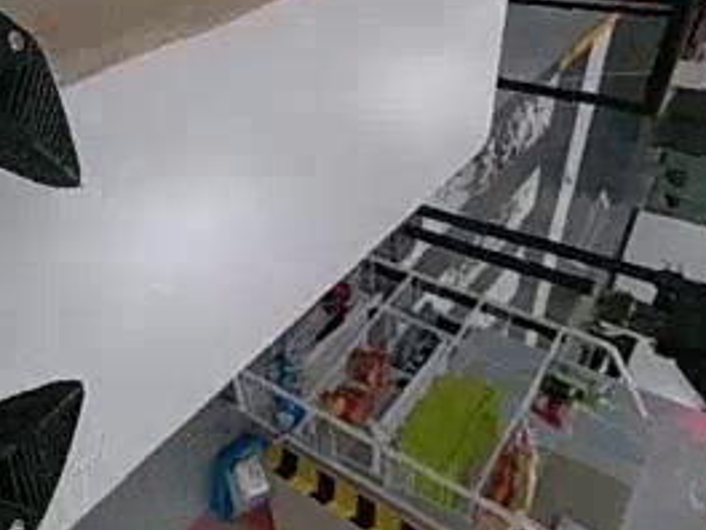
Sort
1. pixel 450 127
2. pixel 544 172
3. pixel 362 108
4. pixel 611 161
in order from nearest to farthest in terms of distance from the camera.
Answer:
pixel 362 108, pixel 450 127, pixel 544 172, pixel 611 161

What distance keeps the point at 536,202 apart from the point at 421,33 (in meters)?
4.595

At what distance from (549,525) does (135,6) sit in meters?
2.300

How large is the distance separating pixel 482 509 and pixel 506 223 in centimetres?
323.7

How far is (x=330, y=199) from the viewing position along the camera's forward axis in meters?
0.669

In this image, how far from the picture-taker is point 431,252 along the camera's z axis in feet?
11.020

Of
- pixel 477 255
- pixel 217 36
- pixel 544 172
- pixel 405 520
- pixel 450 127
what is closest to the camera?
pixel 217 36

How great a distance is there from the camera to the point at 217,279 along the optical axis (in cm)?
54.3

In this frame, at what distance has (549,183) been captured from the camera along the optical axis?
5299mm

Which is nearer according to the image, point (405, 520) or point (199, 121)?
point (199, 121)

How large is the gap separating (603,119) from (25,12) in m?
6.692

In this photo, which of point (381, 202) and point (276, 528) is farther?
point (276, 528)

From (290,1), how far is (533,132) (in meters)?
4.135

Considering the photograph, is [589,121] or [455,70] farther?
[589,121]

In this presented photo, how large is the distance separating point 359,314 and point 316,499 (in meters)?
0.761

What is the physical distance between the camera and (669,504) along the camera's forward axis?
1.723 metres

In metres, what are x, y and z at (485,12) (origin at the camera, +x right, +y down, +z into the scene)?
(0.186, -0.361, 0.860)

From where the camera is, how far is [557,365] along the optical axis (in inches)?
74.25

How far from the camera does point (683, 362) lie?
6.788ft

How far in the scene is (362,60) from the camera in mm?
632

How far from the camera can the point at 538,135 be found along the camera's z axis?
4.463m

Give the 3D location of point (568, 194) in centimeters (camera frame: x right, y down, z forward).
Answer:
(213.7, -70.7, 608.7)

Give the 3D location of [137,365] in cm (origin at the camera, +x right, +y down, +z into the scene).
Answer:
(-18.7, 8.7, 48.4)
